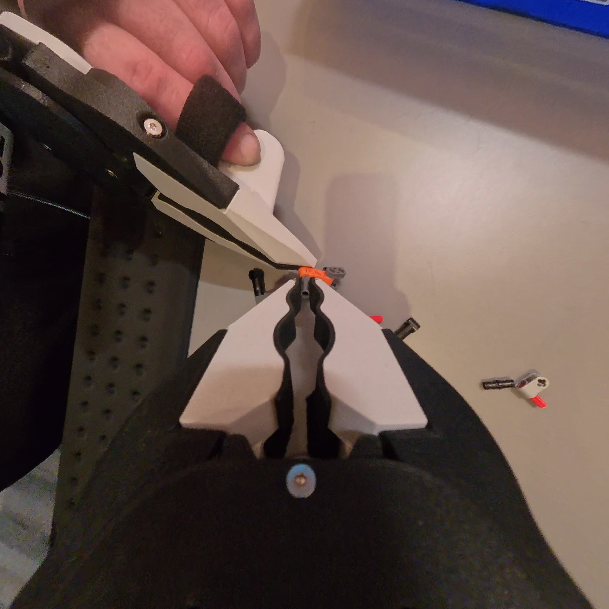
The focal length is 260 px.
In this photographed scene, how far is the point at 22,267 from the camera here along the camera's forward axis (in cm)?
18.2

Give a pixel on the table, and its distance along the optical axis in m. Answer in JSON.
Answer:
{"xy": [461, 197], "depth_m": 0.166}

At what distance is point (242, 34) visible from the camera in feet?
0.43

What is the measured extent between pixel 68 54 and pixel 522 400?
0.27 m

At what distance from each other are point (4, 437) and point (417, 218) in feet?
1.11

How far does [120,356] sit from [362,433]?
0.21 m

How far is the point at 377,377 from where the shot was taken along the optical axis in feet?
0.25

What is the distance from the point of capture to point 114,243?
0.667 ft

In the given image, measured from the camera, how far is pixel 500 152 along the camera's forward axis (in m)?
0.16

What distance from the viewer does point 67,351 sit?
220 millimetres

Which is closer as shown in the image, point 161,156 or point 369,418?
point 369,418

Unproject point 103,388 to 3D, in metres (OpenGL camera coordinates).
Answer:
(-0.162, -0.068, -0.207)

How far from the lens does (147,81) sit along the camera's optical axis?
103mm

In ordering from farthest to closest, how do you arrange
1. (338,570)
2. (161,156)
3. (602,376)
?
(602,376) → (161,156) → (338,570)

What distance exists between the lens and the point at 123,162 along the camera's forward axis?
114 mm

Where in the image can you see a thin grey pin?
(304, 291)

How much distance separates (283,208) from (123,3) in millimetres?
117

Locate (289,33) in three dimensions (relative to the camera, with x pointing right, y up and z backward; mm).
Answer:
(-11, 201, -190)

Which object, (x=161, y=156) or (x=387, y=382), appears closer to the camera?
(x=387, y=382)
